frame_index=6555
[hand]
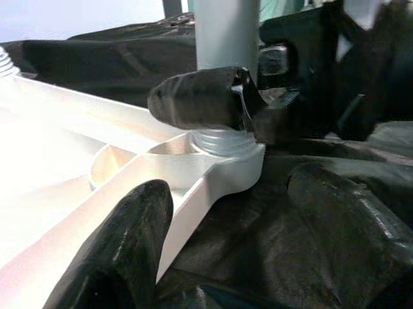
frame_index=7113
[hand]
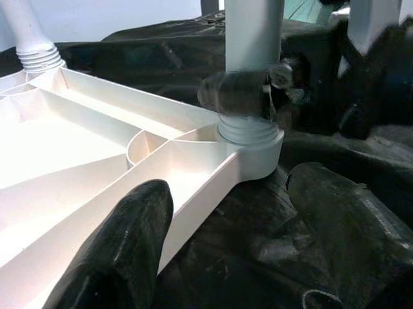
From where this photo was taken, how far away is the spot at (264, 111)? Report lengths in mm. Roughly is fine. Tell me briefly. It's about 142 millimeters away.
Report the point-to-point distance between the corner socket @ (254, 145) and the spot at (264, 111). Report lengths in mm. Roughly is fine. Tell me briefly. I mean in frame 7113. That's roughly 23 millimeters.
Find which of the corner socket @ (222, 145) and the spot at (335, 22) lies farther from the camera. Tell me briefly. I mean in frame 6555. The corner socket @ (222, 145), it's more distant.
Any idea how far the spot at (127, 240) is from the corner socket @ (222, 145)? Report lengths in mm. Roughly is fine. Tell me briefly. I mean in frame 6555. approx 95 millimeters
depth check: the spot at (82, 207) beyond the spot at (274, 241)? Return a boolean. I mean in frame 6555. false
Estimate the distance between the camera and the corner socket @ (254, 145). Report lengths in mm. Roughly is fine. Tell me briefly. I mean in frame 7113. Around 155 millimeters.
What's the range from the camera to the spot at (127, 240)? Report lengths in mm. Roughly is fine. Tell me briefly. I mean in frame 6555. Roughly 62 millimeters from the viewpoint.
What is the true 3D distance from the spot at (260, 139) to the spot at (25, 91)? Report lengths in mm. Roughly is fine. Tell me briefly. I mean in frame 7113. Roughly 278 millimeters.
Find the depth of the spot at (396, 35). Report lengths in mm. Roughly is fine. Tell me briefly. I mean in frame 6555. It's 86 millimeters away.
